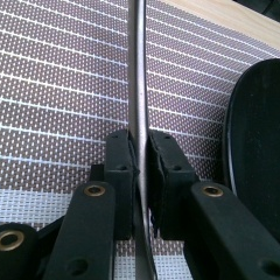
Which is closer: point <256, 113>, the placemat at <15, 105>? placemat at <15, 105>
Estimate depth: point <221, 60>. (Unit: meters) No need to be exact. 0.19
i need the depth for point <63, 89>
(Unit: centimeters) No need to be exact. 12
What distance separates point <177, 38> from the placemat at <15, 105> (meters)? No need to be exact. 0.13
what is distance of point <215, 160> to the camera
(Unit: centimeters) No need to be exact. 14
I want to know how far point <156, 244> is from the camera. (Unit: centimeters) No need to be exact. 10
